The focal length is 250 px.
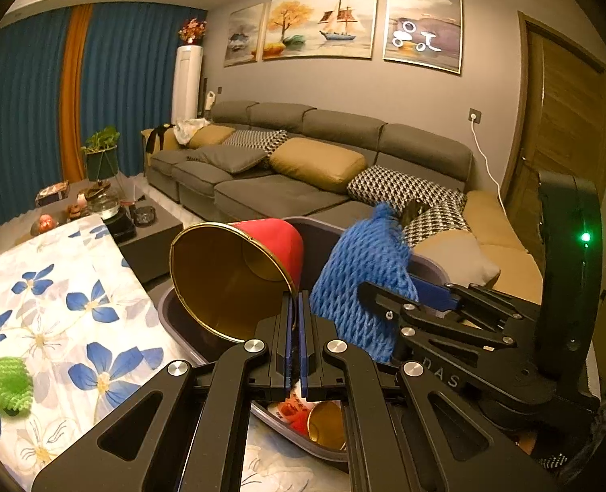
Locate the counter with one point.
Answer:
(57,304)

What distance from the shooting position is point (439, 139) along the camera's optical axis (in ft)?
4.17

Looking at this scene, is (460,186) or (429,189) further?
(460,186)

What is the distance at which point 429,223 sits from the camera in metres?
0.72

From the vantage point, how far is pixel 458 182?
1254mm

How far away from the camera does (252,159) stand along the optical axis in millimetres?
1587

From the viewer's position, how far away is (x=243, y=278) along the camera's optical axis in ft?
0.55

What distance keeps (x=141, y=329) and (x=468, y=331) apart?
27.9 cm

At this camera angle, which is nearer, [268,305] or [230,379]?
[230,379]

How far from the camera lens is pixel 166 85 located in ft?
7.46

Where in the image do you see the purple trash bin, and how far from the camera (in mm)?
[170, 304], 202 mm

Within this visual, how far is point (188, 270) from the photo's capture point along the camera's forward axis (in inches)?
5.35

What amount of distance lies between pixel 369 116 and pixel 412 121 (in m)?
0.32

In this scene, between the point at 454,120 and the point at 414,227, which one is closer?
the point at 414,227

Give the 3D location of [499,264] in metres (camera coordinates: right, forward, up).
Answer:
(0.525, 0.499, -0.055)

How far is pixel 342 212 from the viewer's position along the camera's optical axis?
3.922 feet

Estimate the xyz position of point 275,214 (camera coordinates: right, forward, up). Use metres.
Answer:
(-0.129, 1.155, 0.149)

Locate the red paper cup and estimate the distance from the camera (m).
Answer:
(238,276), 0.166 m

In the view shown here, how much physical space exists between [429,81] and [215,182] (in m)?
1.60

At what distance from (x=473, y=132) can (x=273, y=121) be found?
1564mm
